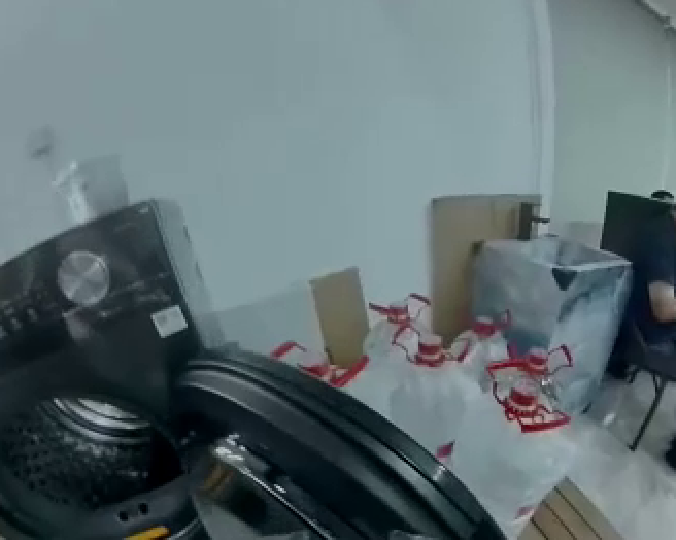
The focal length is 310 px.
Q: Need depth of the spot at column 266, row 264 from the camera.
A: The depth is 1210 millimeters.
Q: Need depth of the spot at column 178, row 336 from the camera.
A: The depth is 406 millimeters.
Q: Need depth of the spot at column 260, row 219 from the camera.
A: The depth is 1169 millimeters.
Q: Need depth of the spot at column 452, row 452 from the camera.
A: The depth is 702 millimeters.
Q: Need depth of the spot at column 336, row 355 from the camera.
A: The depth is 1270 millimeters.
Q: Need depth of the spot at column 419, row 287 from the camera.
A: The depth is 1432 millimeters.
